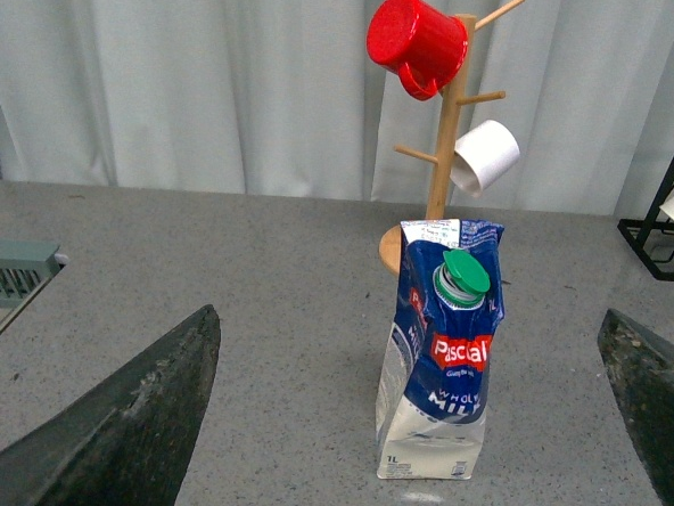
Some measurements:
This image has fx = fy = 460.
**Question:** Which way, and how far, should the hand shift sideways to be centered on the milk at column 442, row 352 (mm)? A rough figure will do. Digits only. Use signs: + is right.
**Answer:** +34

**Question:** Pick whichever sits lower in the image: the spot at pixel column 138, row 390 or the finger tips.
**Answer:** the spot at pixel column 138, row 390

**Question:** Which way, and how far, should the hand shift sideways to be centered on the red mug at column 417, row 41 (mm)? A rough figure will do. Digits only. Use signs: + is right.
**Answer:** +37

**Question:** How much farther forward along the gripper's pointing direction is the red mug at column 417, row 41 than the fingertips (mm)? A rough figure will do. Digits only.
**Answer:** 347

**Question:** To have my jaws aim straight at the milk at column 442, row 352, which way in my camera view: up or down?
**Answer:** down

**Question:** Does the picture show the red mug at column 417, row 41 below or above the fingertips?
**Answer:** above

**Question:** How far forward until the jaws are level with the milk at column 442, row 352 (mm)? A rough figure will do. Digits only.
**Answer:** 109

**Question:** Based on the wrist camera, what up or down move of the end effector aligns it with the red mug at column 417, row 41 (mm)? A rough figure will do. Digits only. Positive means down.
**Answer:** -19

